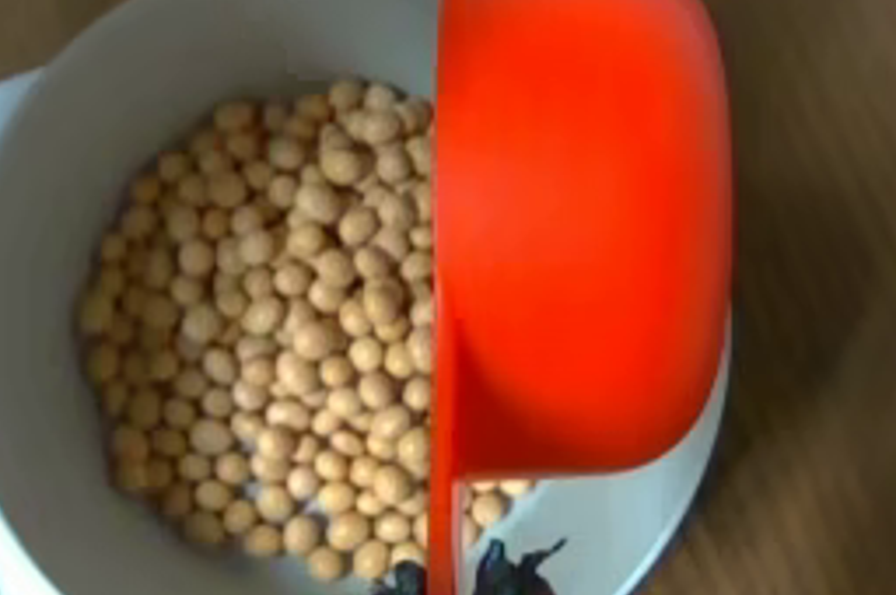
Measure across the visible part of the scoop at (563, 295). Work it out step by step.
Actual size ≈ 2.9 cm
Edges: (434, 295), (725, 297)
Size in the image = √((725 - 434)² + (297 - 295)²) = 291 px
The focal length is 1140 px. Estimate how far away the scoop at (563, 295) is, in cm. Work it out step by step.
Distance = focal length × actual size / size in the image = 1140 × 2.9 / 291 = 11.4 cm
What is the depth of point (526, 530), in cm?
20.5
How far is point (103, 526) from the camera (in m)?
0.188
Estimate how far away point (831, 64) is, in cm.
27.5
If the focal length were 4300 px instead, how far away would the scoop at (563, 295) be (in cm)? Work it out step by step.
Distance = focal length × actual size / size in the image = 4300 × 2.9 / 291 = 42.9 cm
